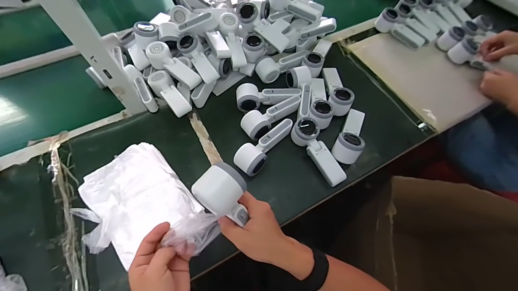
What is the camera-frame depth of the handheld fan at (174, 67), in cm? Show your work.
Opposite edges: (148, 44), (194, 87)
Physical size across the view ≈ 16.2 cm
Size in the image = √((194 - 148)² + (87 - 44)²) = 63 px
Focal length ≈ 220 px
Depth = focal length × physical size / size in the image = 220 × 16.2 / 63 = 56.6 cm
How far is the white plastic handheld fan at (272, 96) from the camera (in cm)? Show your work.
Opposite edges: (237, 106), (299, 89)
Physical size across the view ≈ 17.2 cm
Size in the image = √((299 - 237)² + (106 - 89)²) = 64 px
Depth = focal length × physical size / size in the image = 220 × 17.2 / 64 = 59.1 cm
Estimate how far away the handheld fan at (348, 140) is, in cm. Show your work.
Opposite edges: (364, 113), (341, 162)
Physical size across the view ≈ 13.1 cm
Size in the image = √((364 - 341)² + (162 - 113)²) = 54 px
Depth = focal length × physical size / size in the image = 220 × 13.1 / 54 = 53.4 cm
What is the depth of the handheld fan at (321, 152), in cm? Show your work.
Opposite edges: (297, 120), (337, 184)
Physical size across the view ≈ 17.5 cm
Size in the image = √((337 - 297)² + (184 - 120)²) = 75 px
Depth = focal length × physical size / size in the image = 220 × 17.5 / 75 = 51.3 cm
